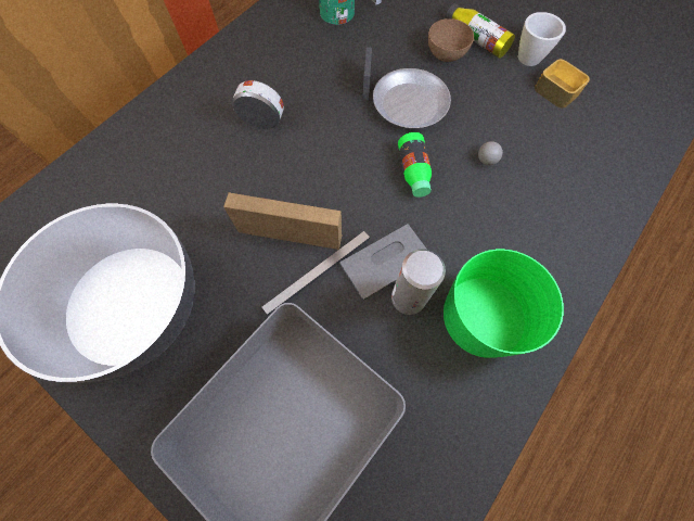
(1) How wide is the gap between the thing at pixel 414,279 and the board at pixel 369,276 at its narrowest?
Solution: 0.6cm
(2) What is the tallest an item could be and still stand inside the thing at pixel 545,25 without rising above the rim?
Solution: 6.1cm
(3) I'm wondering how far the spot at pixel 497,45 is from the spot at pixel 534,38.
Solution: 6.7cm
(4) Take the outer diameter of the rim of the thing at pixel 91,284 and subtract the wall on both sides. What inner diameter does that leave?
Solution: 23.1cm
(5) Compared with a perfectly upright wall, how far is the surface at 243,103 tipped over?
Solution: 0 degrees
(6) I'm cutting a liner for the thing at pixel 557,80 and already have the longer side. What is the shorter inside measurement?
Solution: 5.5cm
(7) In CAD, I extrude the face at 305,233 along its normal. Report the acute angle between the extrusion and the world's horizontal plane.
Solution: 0 degrees
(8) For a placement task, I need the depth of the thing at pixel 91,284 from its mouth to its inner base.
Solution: 9.1cm
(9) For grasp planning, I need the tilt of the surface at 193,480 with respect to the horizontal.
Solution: 90 degrees
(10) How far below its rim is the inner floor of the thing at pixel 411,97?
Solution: 1.7cm
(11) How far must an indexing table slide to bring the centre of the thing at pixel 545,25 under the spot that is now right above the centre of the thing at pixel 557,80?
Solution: 9.6cm
